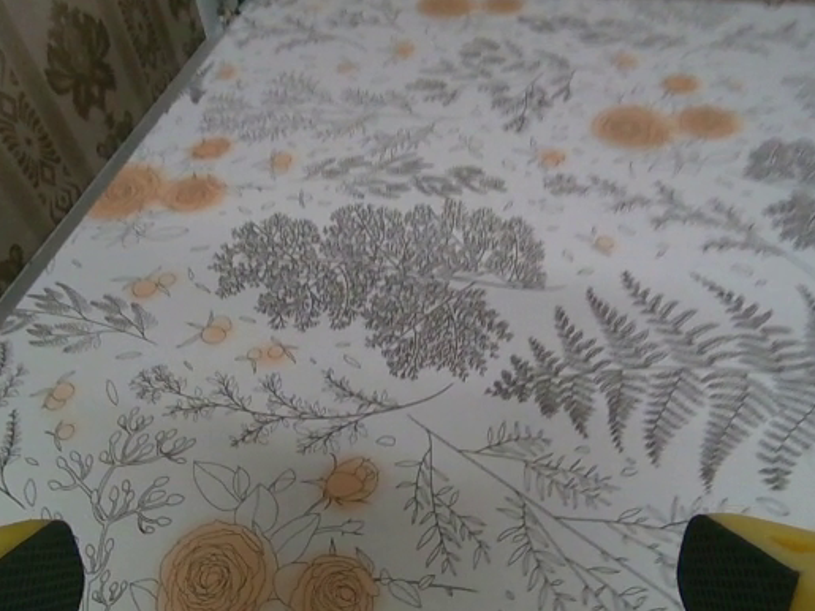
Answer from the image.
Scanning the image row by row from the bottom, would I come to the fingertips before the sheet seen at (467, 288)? Yes.
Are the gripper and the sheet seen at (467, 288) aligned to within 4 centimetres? no
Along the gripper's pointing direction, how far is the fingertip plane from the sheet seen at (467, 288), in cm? That'd be 18.7 centimetres.
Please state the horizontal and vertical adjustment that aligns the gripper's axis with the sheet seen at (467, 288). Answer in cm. Move the gripper 4.3 centimetres to the right and 3.6 centimetres down.
